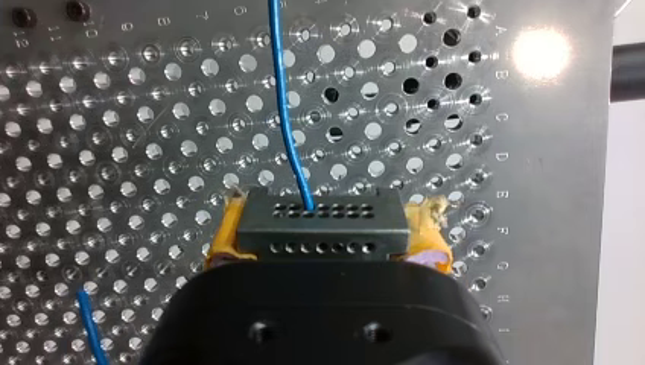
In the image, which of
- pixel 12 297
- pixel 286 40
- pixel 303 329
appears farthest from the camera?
pixel 12 297

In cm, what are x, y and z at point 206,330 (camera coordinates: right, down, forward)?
(-1.9, 2.1, 7.2)

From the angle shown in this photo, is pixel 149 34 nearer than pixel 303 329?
No

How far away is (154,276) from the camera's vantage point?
273 mm

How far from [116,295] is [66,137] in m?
0.098

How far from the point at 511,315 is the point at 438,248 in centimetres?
19.7

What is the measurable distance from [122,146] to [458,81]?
0.613ft

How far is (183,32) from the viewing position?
0.236 meters

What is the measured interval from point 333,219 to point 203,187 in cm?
16.3

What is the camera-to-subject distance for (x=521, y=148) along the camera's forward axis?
0.251m

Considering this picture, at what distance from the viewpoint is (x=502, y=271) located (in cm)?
27.2

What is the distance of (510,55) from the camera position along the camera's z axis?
23.8 cm

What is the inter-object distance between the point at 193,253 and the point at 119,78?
4.09 inches

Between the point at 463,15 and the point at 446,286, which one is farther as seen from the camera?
the point at 463,15

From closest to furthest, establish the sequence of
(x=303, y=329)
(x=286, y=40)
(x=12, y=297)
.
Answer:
(x=303, y=329) < (x=286, y=40) < (x=12, y=297)

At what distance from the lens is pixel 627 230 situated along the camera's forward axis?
11.04 inches

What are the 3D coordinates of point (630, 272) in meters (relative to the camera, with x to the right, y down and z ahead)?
(0.192, 0.049, 0.288)

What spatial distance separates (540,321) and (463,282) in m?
0.053

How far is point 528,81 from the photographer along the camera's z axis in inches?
9.47

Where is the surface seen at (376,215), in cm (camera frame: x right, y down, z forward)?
(1.3, 0.5, 11.3)

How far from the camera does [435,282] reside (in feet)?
0.278

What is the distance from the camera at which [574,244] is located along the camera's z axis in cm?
26.2

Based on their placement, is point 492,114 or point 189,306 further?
point 492,114
